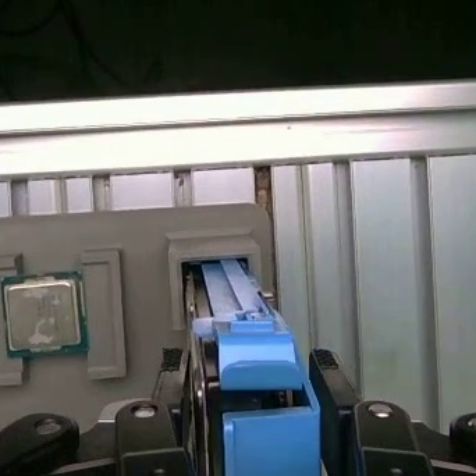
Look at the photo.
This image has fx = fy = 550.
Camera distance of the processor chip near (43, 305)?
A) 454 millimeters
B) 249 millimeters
B
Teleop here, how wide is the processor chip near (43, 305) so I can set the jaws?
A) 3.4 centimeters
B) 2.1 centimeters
A
